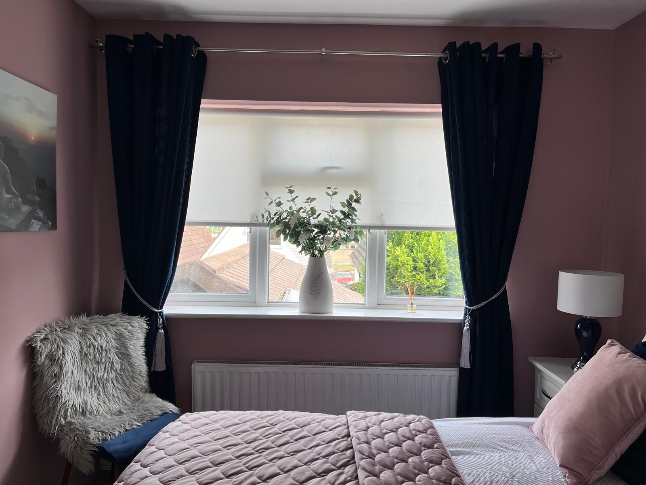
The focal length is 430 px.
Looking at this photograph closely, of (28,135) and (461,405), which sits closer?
(28,135)

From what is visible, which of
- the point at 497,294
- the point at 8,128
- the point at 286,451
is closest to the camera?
the point at 286,451

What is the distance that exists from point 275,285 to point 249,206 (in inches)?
23.0

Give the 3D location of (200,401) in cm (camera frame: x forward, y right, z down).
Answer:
(270, -77, 99)

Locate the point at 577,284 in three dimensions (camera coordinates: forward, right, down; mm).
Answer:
(2238, 1320, 217)

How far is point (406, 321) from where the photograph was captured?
273 cm

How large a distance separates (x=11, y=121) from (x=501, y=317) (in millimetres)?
2729

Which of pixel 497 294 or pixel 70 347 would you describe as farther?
pixel 497 294

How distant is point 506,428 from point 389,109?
6.34ft

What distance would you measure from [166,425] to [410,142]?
214 centimetres

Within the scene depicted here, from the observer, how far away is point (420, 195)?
2.81 meters

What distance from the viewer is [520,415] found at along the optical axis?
108 inches

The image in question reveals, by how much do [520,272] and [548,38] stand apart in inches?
57.3

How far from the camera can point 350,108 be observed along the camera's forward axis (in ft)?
9.11

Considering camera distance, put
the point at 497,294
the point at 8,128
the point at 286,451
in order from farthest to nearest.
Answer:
the point at 497,294 > the point at 8,128 > the point at 286,451

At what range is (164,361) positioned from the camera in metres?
2.60

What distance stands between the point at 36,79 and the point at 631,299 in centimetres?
336

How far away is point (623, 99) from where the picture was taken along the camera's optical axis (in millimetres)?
2555

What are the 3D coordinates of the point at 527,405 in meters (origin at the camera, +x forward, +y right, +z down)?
(2.74, 1.30, 1.03)

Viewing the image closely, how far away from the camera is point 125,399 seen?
90.5 inches

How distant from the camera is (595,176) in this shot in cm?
269

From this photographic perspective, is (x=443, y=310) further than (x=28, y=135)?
Yes

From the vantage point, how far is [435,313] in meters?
2.89
